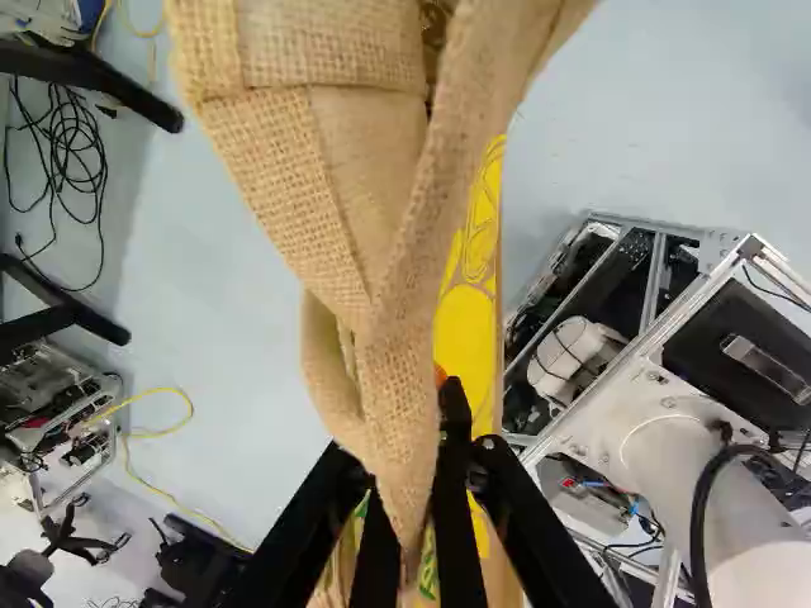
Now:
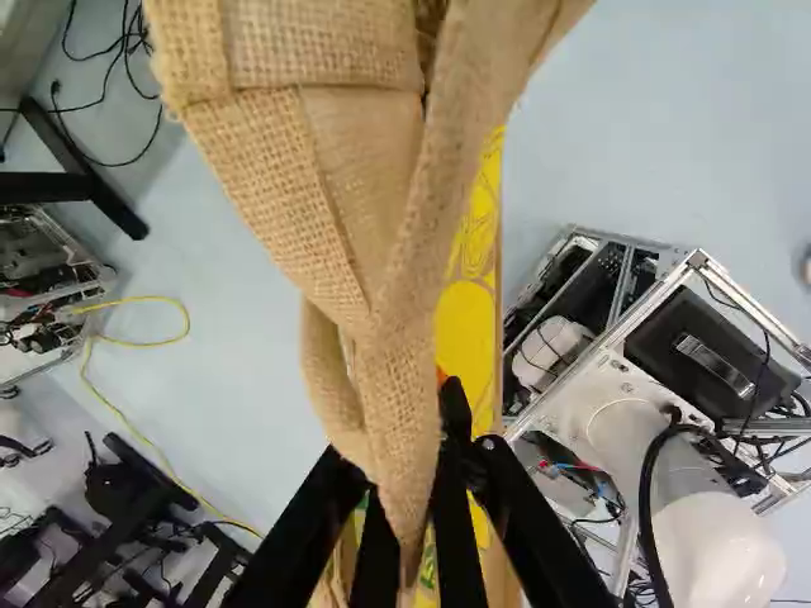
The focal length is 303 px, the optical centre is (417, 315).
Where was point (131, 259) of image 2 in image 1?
[126, 362]
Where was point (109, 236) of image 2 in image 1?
[101, 349]
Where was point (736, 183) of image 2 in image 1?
[658, 95]
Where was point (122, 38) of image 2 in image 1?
[49, 182]
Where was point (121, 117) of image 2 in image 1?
[73, 246]
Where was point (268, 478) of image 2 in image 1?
hidden
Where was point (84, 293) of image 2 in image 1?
[95, 404]
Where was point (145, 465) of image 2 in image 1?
[204, 536]
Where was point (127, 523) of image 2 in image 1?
[201, 593]
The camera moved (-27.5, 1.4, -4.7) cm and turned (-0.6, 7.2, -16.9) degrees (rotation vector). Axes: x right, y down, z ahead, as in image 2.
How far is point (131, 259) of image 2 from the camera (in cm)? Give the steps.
In image 1: (126, 362)
Lens distortion: small
With the camera's turn undone = (126, 362) rotated by (0.6, -7.2, 16.9) degrees = (42, 260)
Disparity in x = 42 - 131 = -89 px
Pixels from centre = 42 - 417 = -375 px
Depth = (focal length * move right - pixels from centre * move ahead) / disparity = (303 * (-27.5) - (-375) * (-4.7)) / (-89) = (-8332.5 - 1762.5) / (-89) = -10095 / (-89) = 113.4 cm
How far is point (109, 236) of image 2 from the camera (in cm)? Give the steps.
In image 1: (101, 349)
Lens distortion: too large to triangulate
Estimated depth ≈ 109.7 cm
